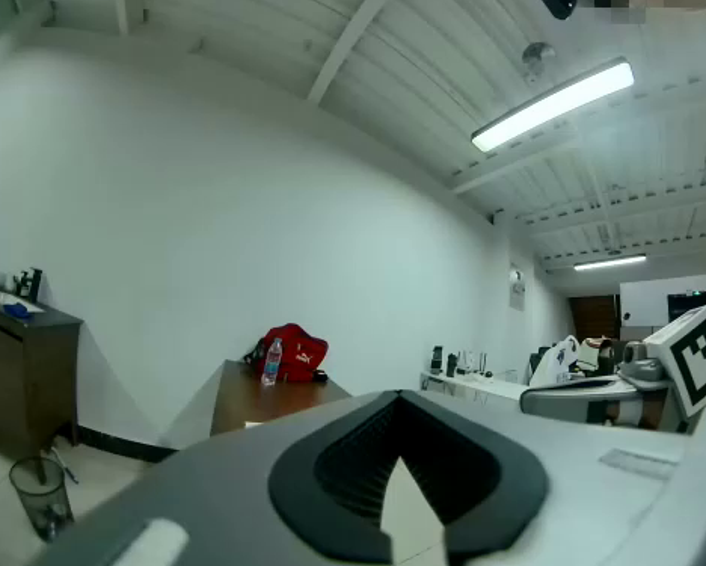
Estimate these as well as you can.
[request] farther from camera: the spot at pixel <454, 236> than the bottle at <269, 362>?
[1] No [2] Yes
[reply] [2]
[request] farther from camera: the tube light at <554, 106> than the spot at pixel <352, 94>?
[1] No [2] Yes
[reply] [1]
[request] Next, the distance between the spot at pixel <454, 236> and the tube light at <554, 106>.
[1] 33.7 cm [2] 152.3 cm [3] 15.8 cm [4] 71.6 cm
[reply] [2]
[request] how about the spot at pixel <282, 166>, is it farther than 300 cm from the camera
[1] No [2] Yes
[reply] [1]
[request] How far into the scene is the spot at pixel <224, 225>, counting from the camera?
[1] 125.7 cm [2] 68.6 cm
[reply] [1]
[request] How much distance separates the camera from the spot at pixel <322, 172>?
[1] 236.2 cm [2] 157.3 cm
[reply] [2]
